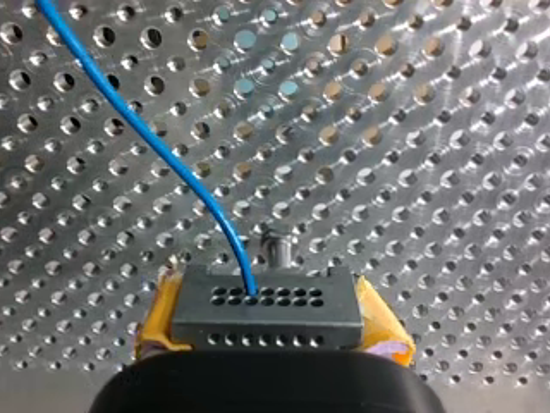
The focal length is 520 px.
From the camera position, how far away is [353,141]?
245 mm

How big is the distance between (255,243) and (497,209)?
0.123 metres

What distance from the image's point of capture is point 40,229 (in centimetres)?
26.5

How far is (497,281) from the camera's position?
0.284 meters

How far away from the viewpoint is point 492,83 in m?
0.234

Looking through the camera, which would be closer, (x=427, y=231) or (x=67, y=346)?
(x=427, y=231)

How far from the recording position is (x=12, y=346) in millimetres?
301

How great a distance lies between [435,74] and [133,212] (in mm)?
158

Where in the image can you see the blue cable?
(152,143)

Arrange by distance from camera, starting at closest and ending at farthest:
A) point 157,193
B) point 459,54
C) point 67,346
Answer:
point 459,54 → point 157,193 → point 67,346

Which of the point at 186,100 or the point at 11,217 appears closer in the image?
the point at 186,100

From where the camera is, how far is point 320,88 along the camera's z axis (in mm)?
234

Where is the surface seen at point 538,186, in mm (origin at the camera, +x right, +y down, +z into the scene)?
(129, -10, 258)

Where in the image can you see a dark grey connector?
(267,298)

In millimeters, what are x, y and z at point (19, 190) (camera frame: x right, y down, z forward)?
(-127, -8, 255)

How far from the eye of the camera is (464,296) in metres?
0.286

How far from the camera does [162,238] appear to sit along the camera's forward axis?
10.67 inches

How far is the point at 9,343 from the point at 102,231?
101mm

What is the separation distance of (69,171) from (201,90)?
0.253ft
